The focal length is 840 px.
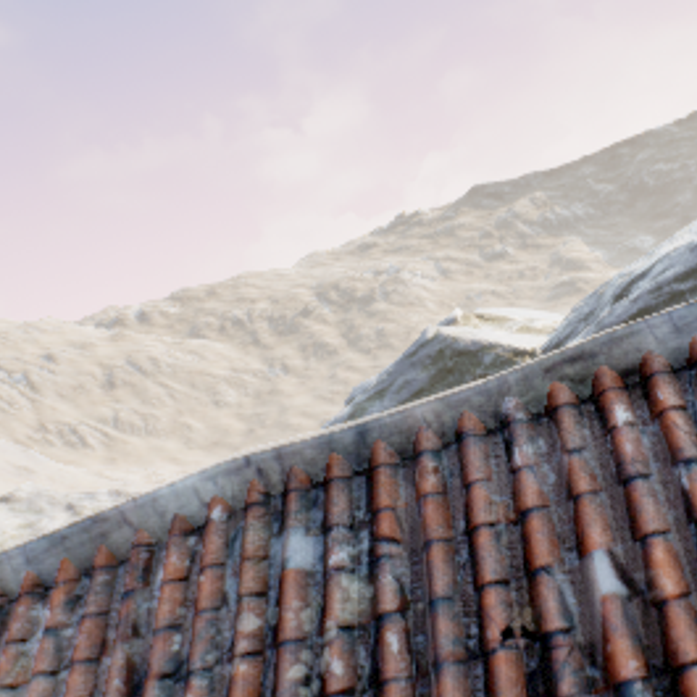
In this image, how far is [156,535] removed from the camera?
3777mm

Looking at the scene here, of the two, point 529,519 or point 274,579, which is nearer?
point 529,519

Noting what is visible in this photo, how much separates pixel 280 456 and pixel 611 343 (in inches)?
56.2

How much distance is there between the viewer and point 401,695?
8.97 feet

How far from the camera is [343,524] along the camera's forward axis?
3266 mm

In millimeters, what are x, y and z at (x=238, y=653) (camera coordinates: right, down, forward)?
(-351, 1063, 3128)

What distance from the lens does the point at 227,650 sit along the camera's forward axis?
3228mm

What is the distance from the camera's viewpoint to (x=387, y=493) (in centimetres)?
325

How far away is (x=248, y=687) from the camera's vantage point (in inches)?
120

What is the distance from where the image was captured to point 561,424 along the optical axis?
119 inches

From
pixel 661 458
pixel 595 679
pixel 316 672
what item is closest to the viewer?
pixel 595 679

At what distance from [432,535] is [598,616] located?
26.9 inches

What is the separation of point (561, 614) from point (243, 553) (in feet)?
4.33

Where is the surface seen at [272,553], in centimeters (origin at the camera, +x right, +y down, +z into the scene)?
(-26, 79, 340)

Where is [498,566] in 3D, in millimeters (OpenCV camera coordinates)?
(521, 735, 2828)

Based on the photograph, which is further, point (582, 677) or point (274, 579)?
point (274, 579)

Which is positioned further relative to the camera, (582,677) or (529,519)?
(529,519)

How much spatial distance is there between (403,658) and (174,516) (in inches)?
51.7

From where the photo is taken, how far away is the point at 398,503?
127 inches

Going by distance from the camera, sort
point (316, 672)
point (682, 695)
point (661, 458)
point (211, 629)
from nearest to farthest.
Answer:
1. point (682, 695)
2. point (661, 458)
3. point (316, 672)
4. point (211, 629)

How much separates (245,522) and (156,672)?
0.60 m

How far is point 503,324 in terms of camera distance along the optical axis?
2849cm

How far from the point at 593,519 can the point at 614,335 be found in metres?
0.73
